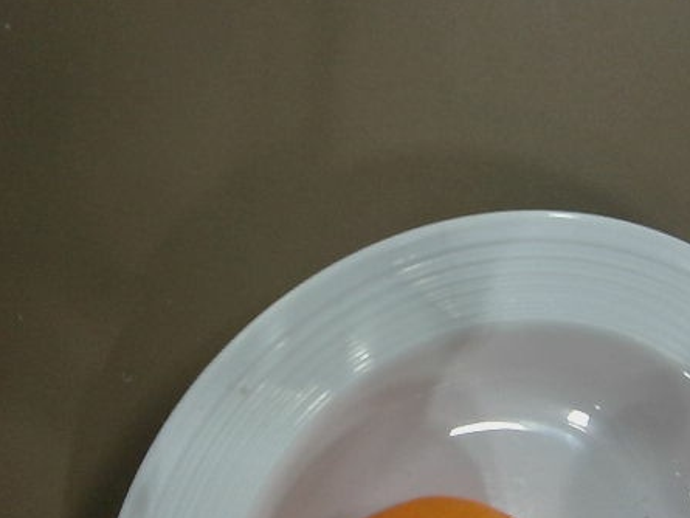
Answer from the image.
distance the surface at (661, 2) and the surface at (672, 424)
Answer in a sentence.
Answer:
The segment joining the surface at (661, 2) and the surface at (672, 424) has a length of 13.1 cm.
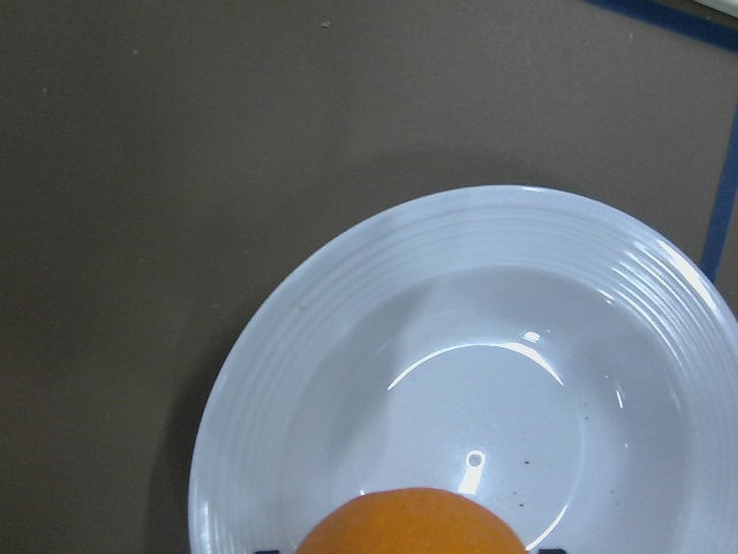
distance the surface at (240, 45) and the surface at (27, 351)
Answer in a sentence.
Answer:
The segment joining the surface at (240, 45) and the surface at (27, 351) has a length of 14.3 cm.
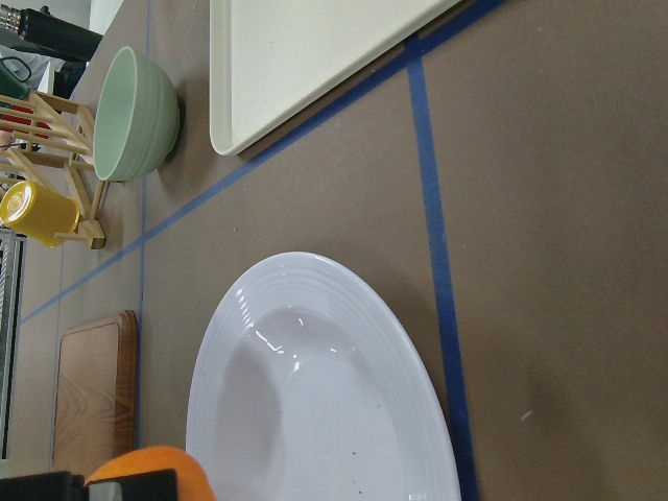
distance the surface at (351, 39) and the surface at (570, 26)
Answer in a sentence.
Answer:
The segment joining the surface at (351, 39) and the surface at (570, 26) has a length of 13.5 cm.
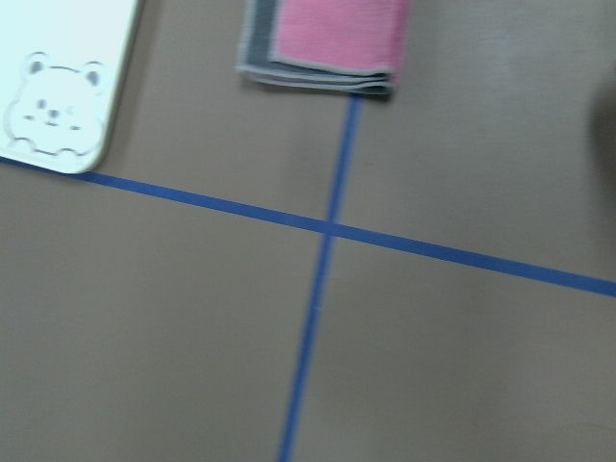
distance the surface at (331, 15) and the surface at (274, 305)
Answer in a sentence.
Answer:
The segment joining the surface at (331, 15) and the surface at (274, 305) has a length of 23.8 cm.
